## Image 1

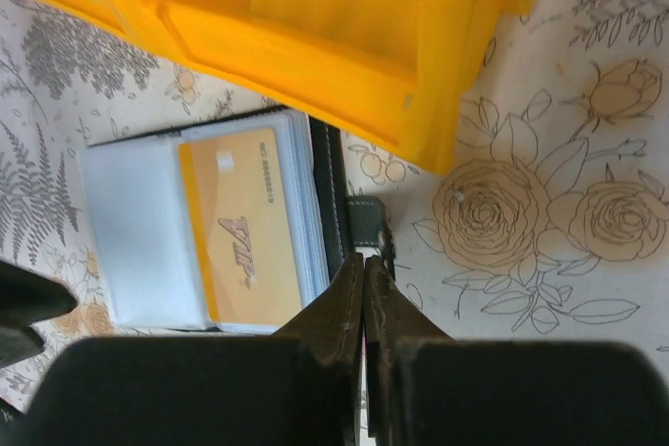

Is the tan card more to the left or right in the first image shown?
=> left
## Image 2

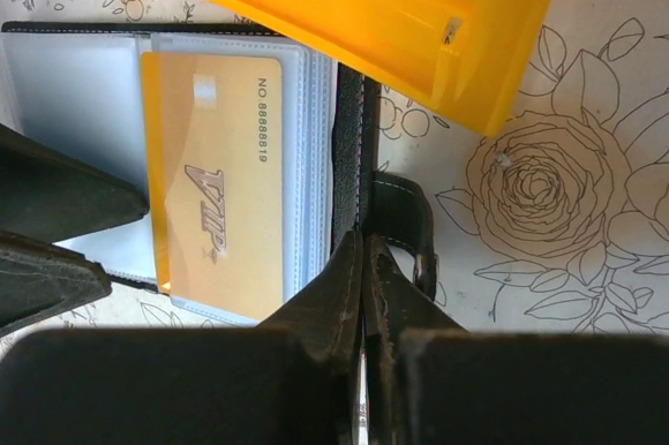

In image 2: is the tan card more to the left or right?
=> left
